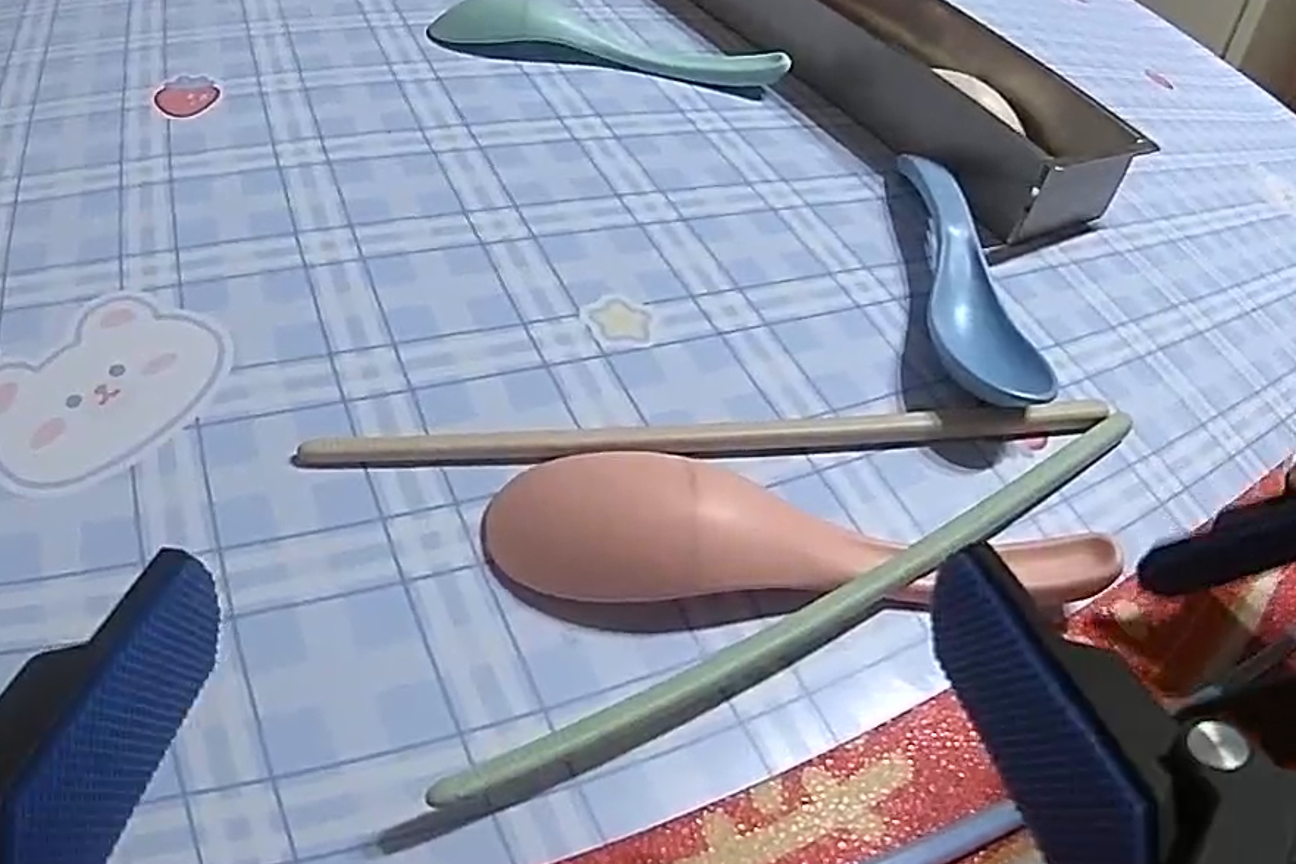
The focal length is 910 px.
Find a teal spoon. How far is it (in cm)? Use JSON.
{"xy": [581, 36], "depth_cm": 35.9}
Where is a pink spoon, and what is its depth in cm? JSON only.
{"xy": [726, 534], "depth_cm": 17.3}
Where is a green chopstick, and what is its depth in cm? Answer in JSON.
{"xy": [773, 631], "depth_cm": 17.5}
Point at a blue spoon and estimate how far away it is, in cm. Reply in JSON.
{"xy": [970, 284], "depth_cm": 26.5}
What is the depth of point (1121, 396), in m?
0.26
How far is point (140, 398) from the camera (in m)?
0.20
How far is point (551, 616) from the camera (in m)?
0.17
